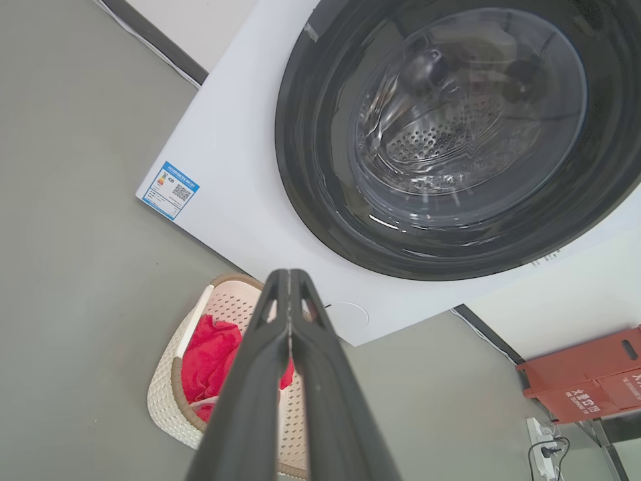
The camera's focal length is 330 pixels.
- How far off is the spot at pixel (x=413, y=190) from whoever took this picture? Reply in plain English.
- The estimated depth of the spot at pixel (x=413, y=190) from the camera is 57.9 cm.
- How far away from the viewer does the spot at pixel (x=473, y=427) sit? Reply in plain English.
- The camera's distance to the spot at pixel (x=473, y=427) comes out to 120.4 cm.
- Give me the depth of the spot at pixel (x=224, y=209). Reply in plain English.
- The camera is separated from the spot at pixel (x=224, y=209) by 60.2 cm.
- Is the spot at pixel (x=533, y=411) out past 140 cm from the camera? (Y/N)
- Y
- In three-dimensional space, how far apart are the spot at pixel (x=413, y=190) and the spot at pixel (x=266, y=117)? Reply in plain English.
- The direct distance between the spot at pixel (x=413, y=190) and the spot at pixel (x=266, y=117) works out to 27.3 cm.
